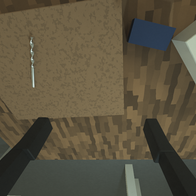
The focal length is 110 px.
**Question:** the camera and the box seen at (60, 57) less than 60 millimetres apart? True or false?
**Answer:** False.

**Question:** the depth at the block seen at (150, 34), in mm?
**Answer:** 130 millimetres.

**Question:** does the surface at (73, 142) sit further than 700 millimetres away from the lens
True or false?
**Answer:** False.

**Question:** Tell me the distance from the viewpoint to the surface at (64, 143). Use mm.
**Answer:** 313 millimetres.

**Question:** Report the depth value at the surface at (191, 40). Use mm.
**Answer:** 113 millimetres.

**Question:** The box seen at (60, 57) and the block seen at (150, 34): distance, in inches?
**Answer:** 4.6 inches.

